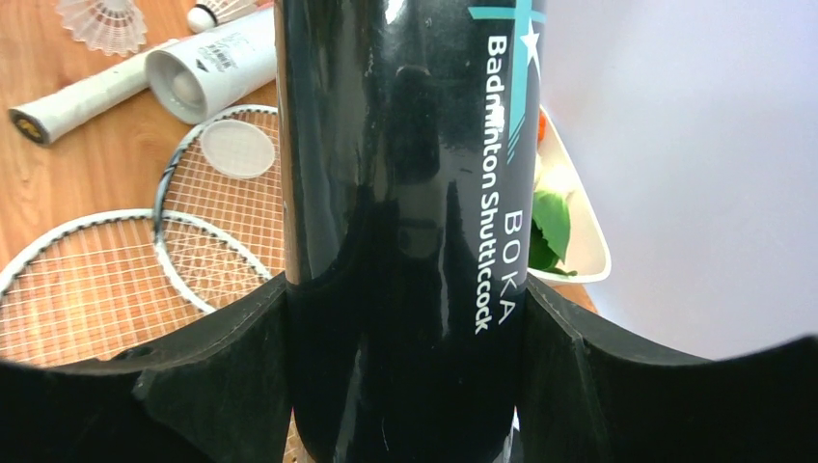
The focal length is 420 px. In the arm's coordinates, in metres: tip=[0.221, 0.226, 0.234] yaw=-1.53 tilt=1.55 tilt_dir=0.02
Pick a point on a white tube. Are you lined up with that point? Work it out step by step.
White tube: at (205, 71)
Spot straight below the gripper: (388, 279)
Error right in the picture ~ -0.098 m
Error up in the picture ~ 0.243 m
Picture right, in the arm's axes = (cos(yaw), sin(yaw)) = (cos(-1.53), sin(-1.53)) = (0.041, -0.999)
Picture up, in the arm's axes = (-sin(yaw), cos(yaw)) = (0.999, 0.041)
Move = error right * picture right + error up * picture up = -0.098 * (0.041, -0.999) + 0.243 * (0.999, 0.041) = (0.239, 0.108) m
Target = tip + move = (0.221, 0.226) + (0.239, 0.108) = (0.460, 0.334) m
Length of the move = sqrt(0.239**2 + 0.108**2) = 0.262 m
Lined up (within 0.02 m)? 0.262 >= 0.02, so no
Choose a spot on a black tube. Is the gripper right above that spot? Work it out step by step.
Black tube: at (410, 72)
Spot straight below the gripper: (388, 279)
Error right in the picture ~ -0.041 m (measured in the arm's xy plane; from this camera angle, the point appears right of the landing spot)
Error up in the picture ~ -0.003 m
Picture right, in the arm's axes = (cos(yaw), sin(yaw)) = (cos(-1.53), sin(-1.53)) = (0.041, -0.999)
Picture up, in the arm's axes = (-sin(yaw), cos(yaw)) = (0.999, 0.041)
Move = error right * picture right + error up * picture up = -0.041 * (0.041, -0.999) + (-0.003) * (0.999, 0.041) = (-0.005, 0.041) m
Target = tip + move = (0.221, 0.226) + (-0.005, 0.041) = (0.216, 0.267) m
Length of the move = sqrt((-0.005)**2 + 0.041**2) = 0.041 m
Lined up (within 0.02 m)? 0.041 >= 0.02, so no
